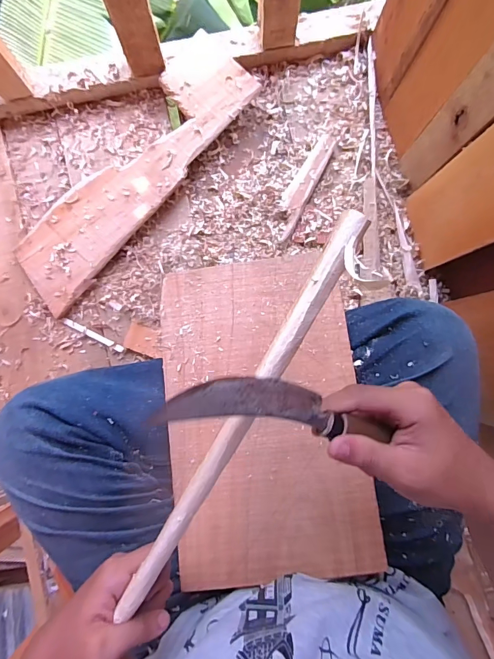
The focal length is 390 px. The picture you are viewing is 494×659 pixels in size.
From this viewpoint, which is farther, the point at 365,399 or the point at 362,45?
the point at 362,45

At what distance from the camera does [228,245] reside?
2.037 feet

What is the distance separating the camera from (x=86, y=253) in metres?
0.60

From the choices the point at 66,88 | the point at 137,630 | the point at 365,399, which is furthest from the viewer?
the point at 66,88

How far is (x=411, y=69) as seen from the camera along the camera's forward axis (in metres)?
0.52

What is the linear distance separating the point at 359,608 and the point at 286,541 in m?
0.08

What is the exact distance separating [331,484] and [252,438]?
0.09 meters

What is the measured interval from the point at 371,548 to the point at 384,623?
6.0cm

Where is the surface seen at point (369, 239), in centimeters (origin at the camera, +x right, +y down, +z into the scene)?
(18.6, -13.7, 59.4)

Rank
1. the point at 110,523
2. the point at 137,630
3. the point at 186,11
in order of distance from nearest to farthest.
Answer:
1. the point at 137,630
2. the point at 110,523
3. the point at 186,11

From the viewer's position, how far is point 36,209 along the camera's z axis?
62.4cm

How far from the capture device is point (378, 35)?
22.98 inches

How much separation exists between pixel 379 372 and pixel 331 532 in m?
0.17

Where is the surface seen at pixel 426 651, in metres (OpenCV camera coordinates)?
(0.155, 0.277, 0.336)

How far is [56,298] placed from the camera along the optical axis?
23.63 inches

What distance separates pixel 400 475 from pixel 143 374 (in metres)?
0.30

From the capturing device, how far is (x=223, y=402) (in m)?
0.21

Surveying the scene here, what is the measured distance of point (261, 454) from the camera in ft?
1.31

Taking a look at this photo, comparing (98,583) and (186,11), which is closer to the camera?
(98,583)

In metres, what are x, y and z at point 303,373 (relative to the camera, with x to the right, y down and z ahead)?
(0.060, 0.047, 0.410)

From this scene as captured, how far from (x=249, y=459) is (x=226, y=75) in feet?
1.82

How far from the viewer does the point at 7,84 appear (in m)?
0.56

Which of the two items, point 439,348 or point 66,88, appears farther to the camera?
point 66,88
